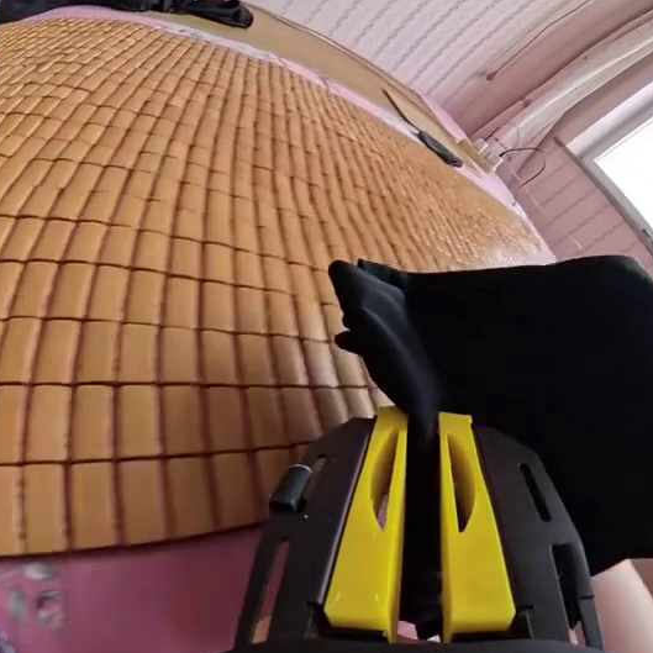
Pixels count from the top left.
By what amount is the spot at x=233, y=490 deeper than the spot at x=375, y=603? [cm] A rough figure will do. Leave out the unit.
14
What depth would a depth sensor at the camera report for the spot at x=321, y=183? [cm] A rough figure will do. Leave out the unit.
49
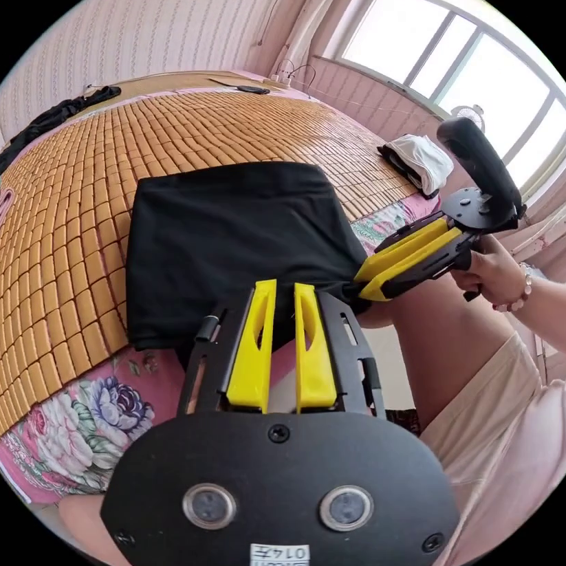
By what amount is the spot at x=391, y=127 deeper than the spot at x=318, y=128? [cm] A rough figure will do. Leave out the unit.
53
What depth would a depth sensor at the camera report for the spot at x=148, y=169? [cm] A rough figure will do. Leave out the unit.
27
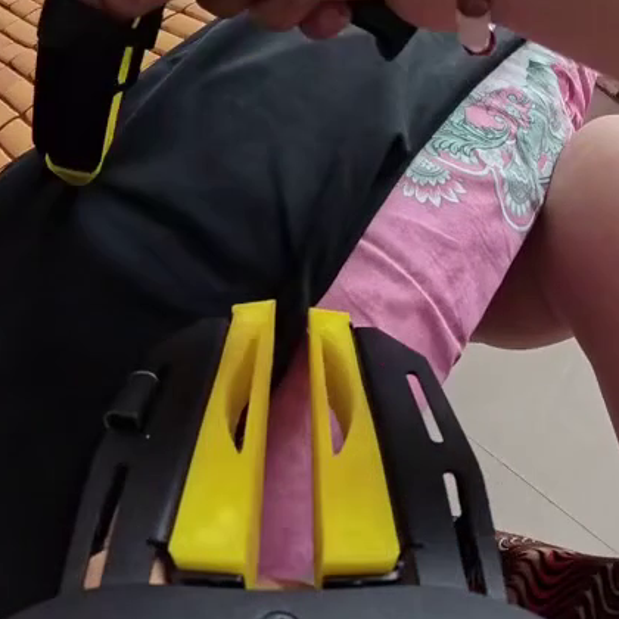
By what amount is the spot at x=500, y=482 deeper than the spot at x=44, y=528? [cm] A rough figure will do. Leave out the unit.
62
What depth would a depth sensor at the camera report for the spot at x=581, y=575? [cm] A rough figure will do. Leave out the unit.
27
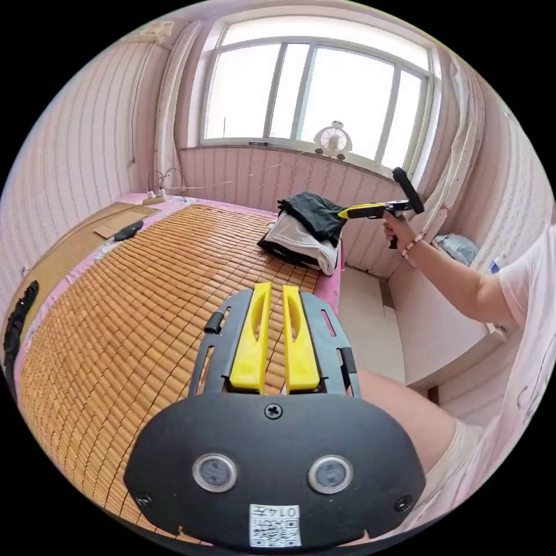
By what amount is the spot at x=310, y=175 deeper than the spot at x=165, y=336? [cm] A rough figure will do. Leave out the unit.
82
What depth would a depth sensor at the camera report for the spot at x=336, y=182? [cm] A rough figure will do. Leave out the unit.
113
